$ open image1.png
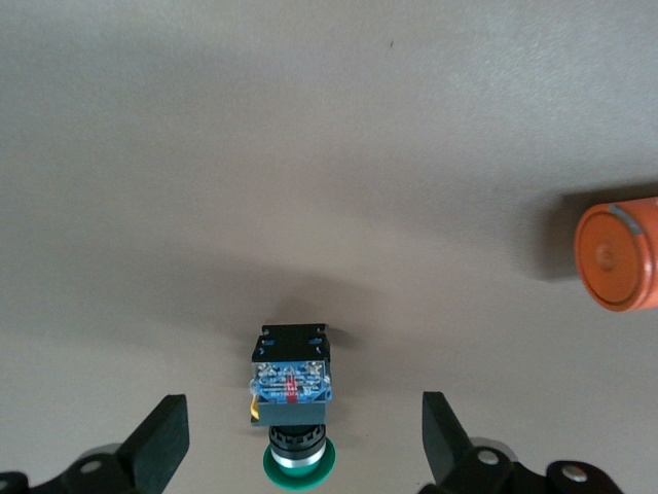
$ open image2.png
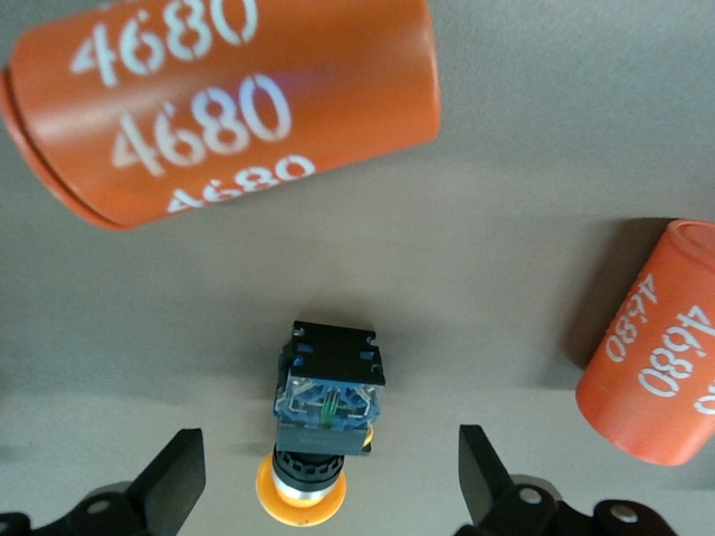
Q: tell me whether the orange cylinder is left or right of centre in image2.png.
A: left
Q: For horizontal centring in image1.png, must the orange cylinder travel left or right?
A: left
